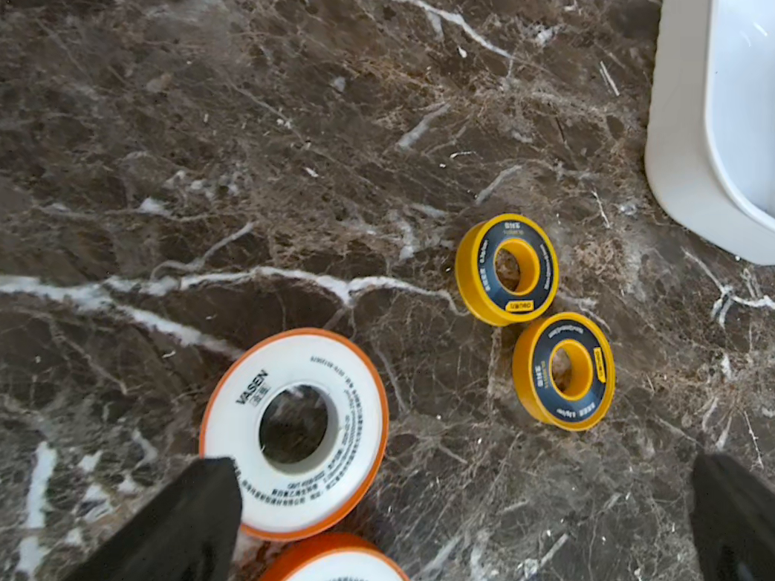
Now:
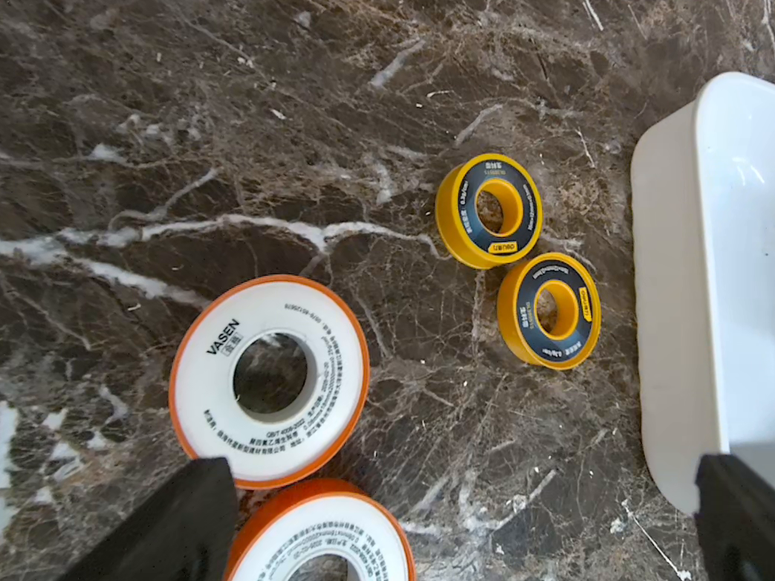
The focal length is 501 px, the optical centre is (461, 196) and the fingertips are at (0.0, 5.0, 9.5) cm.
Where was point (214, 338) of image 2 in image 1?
[244, 388]
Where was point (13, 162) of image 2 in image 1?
[69, 213]
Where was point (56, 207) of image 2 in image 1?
[105, 256]
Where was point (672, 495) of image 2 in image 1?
[686, 564]
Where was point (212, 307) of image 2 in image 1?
[243, 358]
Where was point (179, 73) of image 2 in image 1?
[223, 132]
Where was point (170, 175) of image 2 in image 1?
[210, 228]
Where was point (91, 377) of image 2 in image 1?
[126, 420]
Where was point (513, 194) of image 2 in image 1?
[531, 253]
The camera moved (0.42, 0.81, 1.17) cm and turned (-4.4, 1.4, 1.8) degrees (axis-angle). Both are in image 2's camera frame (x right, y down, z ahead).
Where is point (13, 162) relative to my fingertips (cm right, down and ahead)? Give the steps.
Same point in image 1: (69, 213)
Lens distortion: small
Without the rotation = (69, 213) rotated by (4.4, -1.4, -1.8) degrees = (49, 187)
Disparity in x = 49 - 13 = 36 px
Pixels from centre = 49 - 461 = -412 px
Depth = (focal length · move right - pixels from centre · move ahead) / disparity = (501 · 0.42 - (-412) · 1.17) / 36 = (210.42 - (-482.04)) / 36 = 692.46 / 36 = 19.2 cm
Right of the camera = (x - centre x) · depth / focal length = (13 - 461) · 19.2 / 501 = -17.2 cm
Down from the camera = (y - centre y) · depth / focal length = (162 - 196) · 19.2 / 501 = -1.3 cm
Offset = (right, down, depth) - fingertips = (-17.2, -1.3, 19.2) - (0.0, 5.0, 9.5) = (-17.2, -6.3, 9.7) cm
Between the fingers? no
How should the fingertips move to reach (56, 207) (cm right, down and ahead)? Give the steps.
Same point in image 1: (105, 256)
Lens distortion: small
Without the rotation = (105, 256) rotated by (4.4, -1.4, -1.8) degrees = (90, 229)
Disparity in x = 90 - 56 = 34 px
Pixels from centre = 90 - 461 = -371 px
Depth = (focal length · move right - pixels from centre · move ahead) / disparity = (501 · 0.42 - (-371) · 1.17) / 34 = (210.42 - (-434.07)) / 34 = 644.49 / 34 = 19.0 cm
Right of the camera = (x - centre x) · depth / focal length = (56 - 461) · 19.0 / 501 = -15.4 cm
Down from the camera = (y - centre y) · depth / focal length = (207 - 196) · 19.0 / 501 = 0.4 cm
Offset = (right, down, depth) - fingertips = (-15.4, 0.4, 19.0) - (0.0, 5.0, 9.5) = (-15.4, -4.6, 9.5) cm
Between the fingers? no
